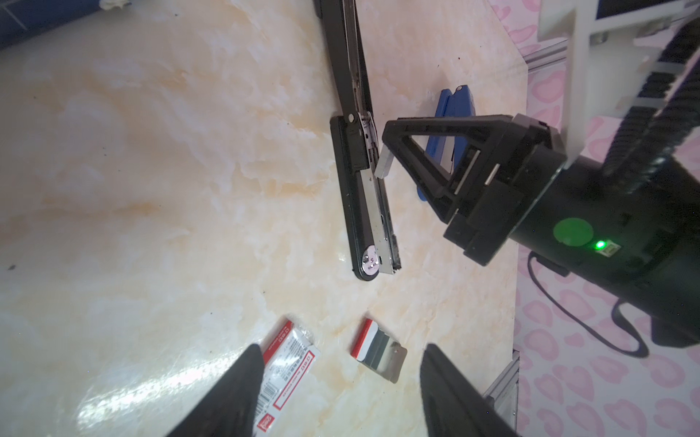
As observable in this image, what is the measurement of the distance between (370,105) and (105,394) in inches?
9.84

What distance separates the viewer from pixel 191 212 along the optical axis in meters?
0.153

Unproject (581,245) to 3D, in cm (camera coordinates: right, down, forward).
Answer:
(12.4, 1.4, 12.6)

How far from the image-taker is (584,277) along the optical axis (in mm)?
135

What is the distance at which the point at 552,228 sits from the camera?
0.131 meters

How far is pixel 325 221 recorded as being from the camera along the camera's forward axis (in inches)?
8.70

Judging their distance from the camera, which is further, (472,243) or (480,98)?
(480,98)

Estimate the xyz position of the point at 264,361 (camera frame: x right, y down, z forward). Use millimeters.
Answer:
(-56, 99, 180)

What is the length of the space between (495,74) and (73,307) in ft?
2.092

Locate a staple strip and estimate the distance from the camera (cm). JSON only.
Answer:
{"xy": [383, 163], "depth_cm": 20.9}

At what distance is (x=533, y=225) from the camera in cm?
13.6

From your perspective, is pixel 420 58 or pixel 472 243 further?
pixel 420 58

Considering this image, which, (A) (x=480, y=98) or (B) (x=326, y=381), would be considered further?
(A) (x=480, y=98)

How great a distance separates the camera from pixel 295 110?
197 mm

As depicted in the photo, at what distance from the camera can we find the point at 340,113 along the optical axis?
22.7cm

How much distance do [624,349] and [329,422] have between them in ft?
2.349

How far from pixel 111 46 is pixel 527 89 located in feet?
2.818

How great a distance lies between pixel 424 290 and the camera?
1.098ft
